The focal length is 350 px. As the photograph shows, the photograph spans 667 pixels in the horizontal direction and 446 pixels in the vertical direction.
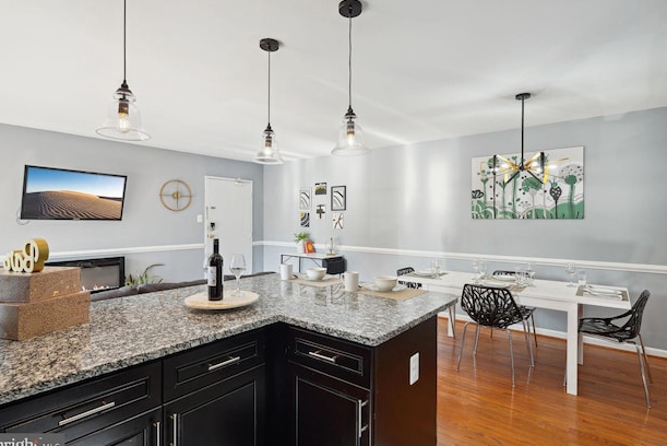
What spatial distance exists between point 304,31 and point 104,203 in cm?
417

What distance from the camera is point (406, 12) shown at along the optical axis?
194 centimetres

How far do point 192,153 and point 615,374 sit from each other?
20.3 ft

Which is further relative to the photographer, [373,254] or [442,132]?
[373,254]

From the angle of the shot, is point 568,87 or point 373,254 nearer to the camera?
point 568,87

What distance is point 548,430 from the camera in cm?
226

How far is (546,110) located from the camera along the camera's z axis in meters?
3.55

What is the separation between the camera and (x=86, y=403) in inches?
42.7

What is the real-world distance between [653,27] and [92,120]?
5023 mm

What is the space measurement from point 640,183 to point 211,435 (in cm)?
435

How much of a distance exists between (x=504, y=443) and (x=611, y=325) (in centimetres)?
168

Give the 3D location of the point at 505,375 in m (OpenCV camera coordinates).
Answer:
(1.52, 1.34, 3.05)

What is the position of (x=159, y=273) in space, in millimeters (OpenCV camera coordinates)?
(-2729, 797, 5552)

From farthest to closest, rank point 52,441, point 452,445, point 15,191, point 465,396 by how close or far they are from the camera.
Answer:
1. point 15,191
2. point 465,396
3. point 452,445
4. point 52,441

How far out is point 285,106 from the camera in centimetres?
352

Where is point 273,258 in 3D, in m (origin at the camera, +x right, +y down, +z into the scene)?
(-1.19, 0.70, 6.95)

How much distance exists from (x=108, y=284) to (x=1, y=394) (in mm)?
4678

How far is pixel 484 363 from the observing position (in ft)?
10.9

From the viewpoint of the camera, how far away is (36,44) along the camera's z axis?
7.57 ft

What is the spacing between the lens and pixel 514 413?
2.46 m

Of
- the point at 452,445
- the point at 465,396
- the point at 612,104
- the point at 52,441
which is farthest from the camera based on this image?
the point at 612,104

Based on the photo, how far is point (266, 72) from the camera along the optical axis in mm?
2737
